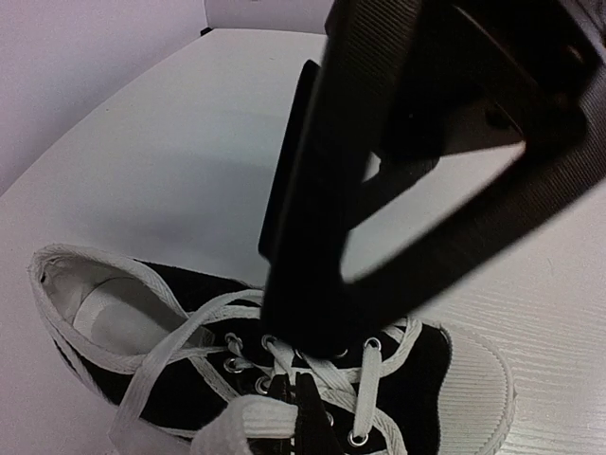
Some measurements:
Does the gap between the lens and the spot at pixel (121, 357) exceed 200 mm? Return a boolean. False
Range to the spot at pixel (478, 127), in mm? 86 mm
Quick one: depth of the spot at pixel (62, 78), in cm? 34 cm
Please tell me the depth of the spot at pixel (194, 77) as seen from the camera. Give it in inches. 16 in
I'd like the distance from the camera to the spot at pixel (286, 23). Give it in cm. 55 cm
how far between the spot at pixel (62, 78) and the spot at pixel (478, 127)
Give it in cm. 48 cm
